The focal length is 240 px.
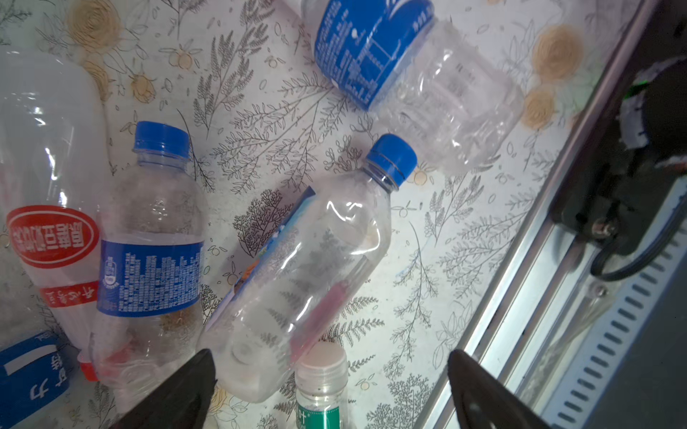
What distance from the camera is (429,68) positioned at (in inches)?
5.15

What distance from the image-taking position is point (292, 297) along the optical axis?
14.1 cm

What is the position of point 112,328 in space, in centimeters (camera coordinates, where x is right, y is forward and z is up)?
(-13.4, 14.6, -5.8)

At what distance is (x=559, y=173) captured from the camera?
196 millimetres

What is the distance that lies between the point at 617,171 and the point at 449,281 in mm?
145

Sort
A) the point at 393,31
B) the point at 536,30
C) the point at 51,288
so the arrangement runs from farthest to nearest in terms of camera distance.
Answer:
1. the point at 536,30
2. the point at 51,288
3. the point at 393,31

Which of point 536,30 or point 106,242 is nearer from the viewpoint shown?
point 106,242

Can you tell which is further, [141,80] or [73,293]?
[141,80]

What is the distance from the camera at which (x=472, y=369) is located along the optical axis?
80 mm

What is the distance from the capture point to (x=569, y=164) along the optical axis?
195 millimetres

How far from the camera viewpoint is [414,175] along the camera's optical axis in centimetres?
19.6

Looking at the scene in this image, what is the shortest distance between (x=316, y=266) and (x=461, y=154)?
10.7 cm

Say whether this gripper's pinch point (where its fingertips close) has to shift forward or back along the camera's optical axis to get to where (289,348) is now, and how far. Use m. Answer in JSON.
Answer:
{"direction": "forward", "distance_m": 0.052}

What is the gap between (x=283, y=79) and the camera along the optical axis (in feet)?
0.616

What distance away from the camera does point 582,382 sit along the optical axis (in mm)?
212

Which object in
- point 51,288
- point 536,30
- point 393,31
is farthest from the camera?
point 536,30

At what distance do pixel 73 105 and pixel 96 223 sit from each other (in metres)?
0.069

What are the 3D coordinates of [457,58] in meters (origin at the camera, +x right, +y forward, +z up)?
(0.067, 0.130, 0.085)

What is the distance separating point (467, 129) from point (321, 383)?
0.182m

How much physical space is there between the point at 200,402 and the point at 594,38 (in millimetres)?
332

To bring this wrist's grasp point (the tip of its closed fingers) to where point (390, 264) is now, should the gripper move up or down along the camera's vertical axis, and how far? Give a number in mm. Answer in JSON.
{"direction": "up", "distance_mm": 20}

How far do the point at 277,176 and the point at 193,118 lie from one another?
7.8 centimetres

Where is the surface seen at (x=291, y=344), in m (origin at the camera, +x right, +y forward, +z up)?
(-0.026, 0.146, -0.067)

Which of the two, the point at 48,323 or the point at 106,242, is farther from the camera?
the point at 48,323

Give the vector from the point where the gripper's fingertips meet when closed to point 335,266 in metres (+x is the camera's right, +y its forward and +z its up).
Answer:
(0.002, 0.048, 0.028)

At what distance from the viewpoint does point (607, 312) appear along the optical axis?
20.5 cm

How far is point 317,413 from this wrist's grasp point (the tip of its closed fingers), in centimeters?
10.5
